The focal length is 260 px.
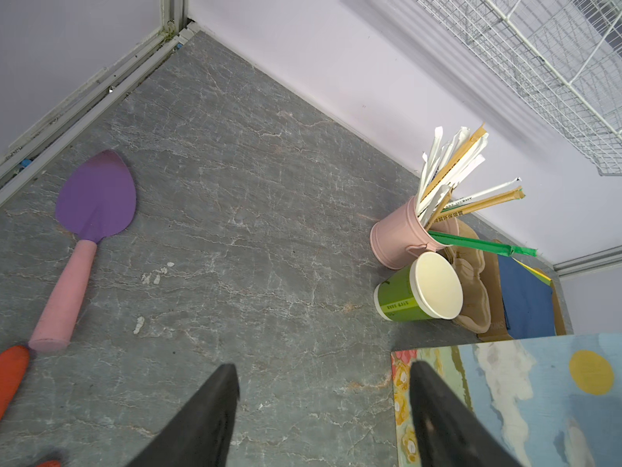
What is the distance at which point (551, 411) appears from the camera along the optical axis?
8.75 inches

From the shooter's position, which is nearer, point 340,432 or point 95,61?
point 340,432

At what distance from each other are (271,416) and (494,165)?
664mm

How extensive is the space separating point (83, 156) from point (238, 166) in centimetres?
18.9

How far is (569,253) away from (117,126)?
1.133 meters

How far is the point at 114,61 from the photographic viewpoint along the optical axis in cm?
43.9

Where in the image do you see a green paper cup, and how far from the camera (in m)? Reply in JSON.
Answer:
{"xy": [401, 301], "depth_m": 0.375}

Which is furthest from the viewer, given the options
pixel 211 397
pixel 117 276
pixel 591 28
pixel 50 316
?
pixel 591 28

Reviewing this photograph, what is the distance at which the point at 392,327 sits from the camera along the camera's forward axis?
432 millimetres

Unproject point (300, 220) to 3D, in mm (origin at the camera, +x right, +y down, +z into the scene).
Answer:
(-16, -20, 434)

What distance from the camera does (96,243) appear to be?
30.1 cm

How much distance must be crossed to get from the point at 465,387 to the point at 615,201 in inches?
26.47

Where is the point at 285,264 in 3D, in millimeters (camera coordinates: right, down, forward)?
(-37, 43, 394)

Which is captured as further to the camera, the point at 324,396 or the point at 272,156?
the point at 272,156

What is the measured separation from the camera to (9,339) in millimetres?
249

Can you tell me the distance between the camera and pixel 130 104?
1.260 feet

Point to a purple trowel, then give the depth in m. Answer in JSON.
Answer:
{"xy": [95, 197], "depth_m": 0.314}

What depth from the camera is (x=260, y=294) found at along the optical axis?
361 mm

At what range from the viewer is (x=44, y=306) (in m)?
0.267
